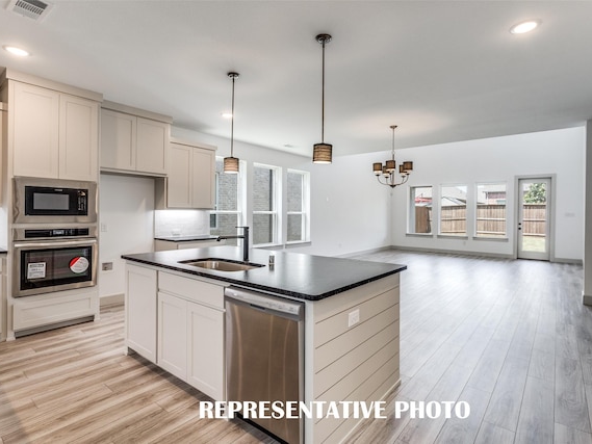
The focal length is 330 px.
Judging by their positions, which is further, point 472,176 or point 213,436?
point 472,176

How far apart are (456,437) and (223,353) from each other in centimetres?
147

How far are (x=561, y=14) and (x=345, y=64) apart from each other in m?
1.58

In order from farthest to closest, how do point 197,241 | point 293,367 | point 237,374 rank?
point 197,241 → point 237,374 → point 293,367

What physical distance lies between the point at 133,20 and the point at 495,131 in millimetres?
5403

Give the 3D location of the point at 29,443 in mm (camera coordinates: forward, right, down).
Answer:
(1881, -1505, 1254)

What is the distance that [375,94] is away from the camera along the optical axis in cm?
377

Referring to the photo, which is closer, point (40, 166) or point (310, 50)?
point (310, 50)

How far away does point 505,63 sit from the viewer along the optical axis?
296 centimetres

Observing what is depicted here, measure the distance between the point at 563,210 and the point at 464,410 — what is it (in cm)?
851

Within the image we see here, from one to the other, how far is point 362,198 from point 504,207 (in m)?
3.99

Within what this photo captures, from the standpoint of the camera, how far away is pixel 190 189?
511cm

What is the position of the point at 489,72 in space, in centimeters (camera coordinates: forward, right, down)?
(314, 188, -145)

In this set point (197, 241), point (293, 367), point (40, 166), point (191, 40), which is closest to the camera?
point (293, 367)

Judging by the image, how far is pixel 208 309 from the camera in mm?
2155

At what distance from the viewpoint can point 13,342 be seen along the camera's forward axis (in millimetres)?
3317

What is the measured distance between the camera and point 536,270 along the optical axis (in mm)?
7159

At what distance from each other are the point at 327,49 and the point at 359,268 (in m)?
1.84

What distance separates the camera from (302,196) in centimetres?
803

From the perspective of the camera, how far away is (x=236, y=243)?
20.8 ft

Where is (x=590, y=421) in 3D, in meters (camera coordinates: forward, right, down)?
(2.00, 1.83, 1.24)

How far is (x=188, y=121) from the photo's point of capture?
4991 millimetres

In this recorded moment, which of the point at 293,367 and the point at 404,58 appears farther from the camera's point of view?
the point at 404,58
